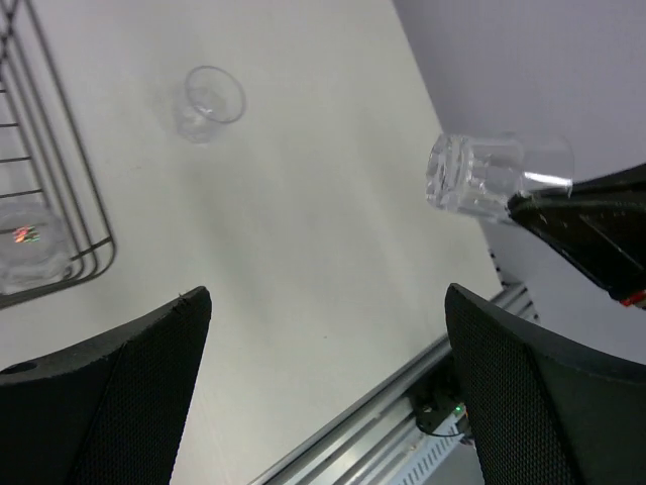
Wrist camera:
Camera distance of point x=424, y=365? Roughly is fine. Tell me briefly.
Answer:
Point x=424, y=365 sits 58 cm from the camera.
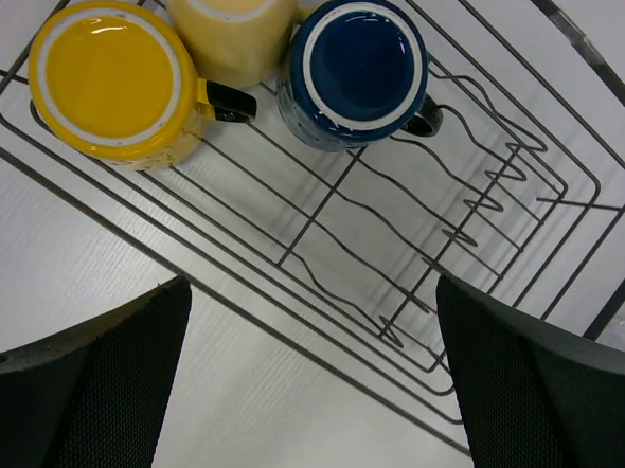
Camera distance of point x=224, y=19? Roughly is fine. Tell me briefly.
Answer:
Point x=224, y=19 sits 20 cm from the camera.
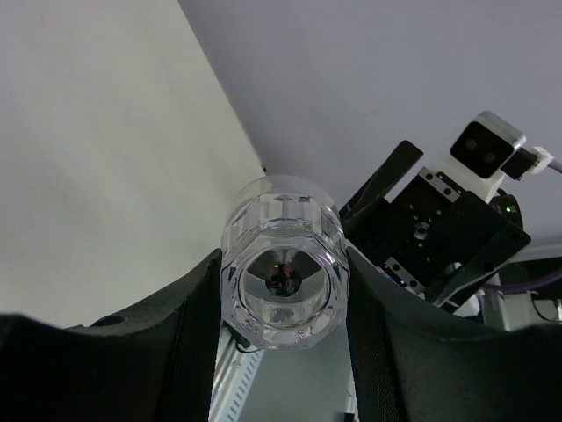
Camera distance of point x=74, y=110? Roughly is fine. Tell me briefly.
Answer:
Point x=74, y=110 sits 39 cm from the camera.
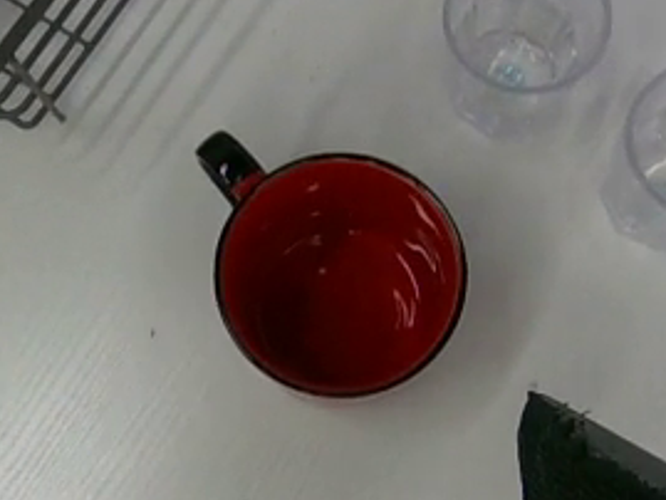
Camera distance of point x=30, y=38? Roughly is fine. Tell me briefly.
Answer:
Point x=30, y=38 sits 45 cm from the camera.
